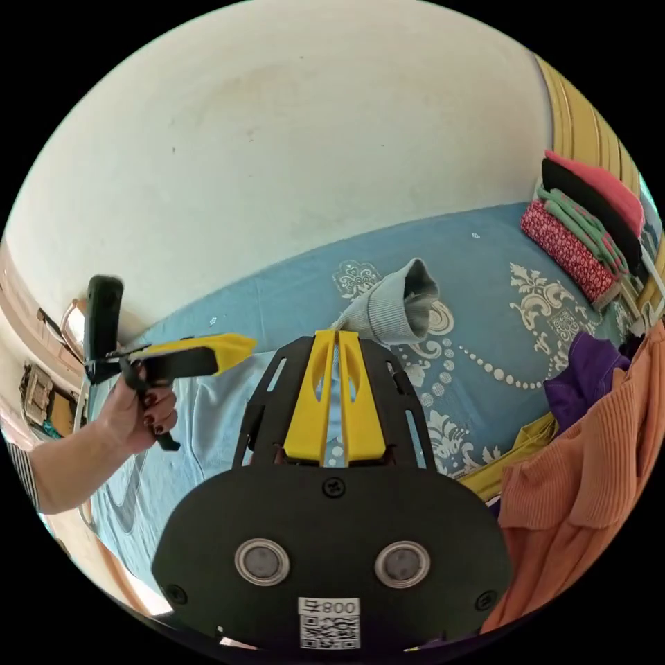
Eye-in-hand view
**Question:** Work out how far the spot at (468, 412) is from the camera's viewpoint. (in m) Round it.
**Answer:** Depth: 0.23 metres.

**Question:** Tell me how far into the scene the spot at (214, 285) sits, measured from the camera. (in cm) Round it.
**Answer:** Around 52 centimetres.

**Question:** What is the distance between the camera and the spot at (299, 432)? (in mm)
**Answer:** About 64 millimetres.

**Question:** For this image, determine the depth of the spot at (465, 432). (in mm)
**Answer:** Somewhere near 212 millimetres.

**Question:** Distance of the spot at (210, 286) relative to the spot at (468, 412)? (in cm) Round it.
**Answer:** Around 71 centimetres, point to point.

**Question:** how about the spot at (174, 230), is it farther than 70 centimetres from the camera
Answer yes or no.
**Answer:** no

